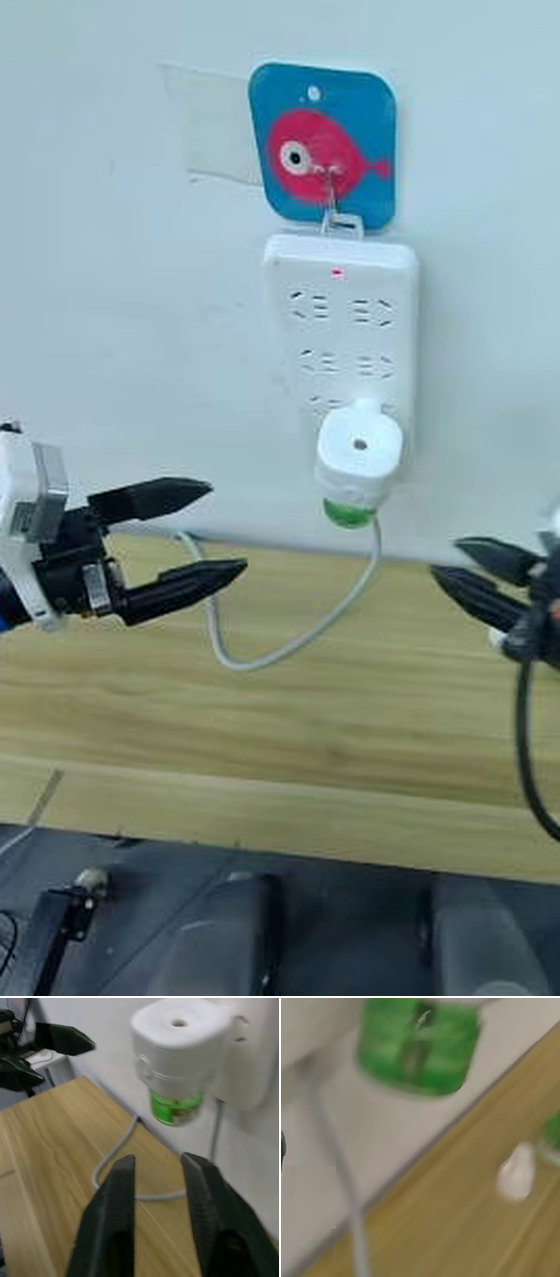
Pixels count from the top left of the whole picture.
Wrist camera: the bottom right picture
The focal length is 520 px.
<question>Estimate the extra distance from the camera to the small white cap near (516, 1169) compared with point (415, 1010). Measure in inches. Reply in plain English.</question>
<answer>8.8 in behind.</answer>
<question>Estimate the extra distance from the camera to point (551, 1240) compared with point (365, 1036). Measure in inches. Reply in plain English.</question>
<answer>7.7 in behind.</answer>
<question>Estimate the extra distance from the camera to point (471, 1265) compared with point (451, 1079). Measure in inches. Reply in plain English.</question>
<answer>6.6 in behind.</answer>
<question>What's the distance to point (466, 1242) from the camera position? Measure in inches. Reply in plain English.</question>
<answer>Maybe 14.5 in.</answer>
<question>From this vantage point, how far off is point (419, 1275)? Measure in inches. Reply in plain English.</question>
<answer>Approximately 13.6 in.</answer>
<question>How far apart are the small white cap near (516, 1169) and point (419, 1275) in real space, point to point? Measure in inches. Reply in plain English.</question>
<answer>~4.3 in</answer>
